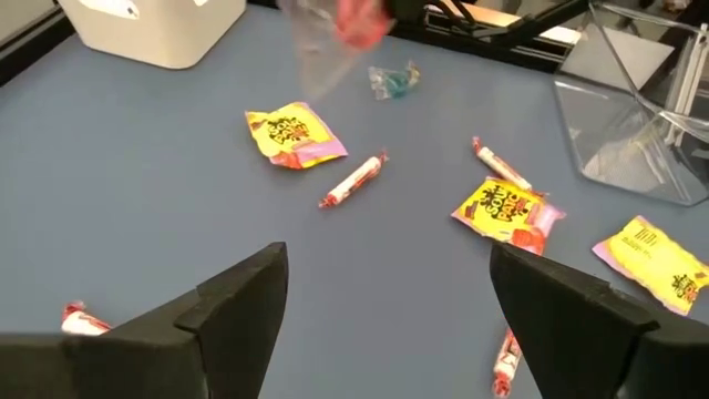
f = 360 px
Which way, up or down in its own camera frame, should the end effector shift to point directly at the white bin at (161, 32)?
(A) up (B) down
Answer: A
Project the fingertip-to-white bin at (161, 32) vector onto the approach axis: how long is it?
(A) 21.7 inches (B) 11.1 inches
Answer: B
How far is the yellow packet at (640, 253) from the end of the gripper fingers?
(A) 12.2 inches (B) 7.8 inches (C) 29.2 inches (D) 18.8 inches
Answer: A
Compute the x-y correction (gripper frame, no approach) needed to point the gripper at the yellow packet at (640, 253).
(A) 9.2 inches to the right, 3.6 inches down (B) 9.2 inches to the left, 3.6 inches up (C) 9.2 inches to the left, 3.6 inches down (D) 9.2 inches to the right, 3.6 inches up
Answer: A
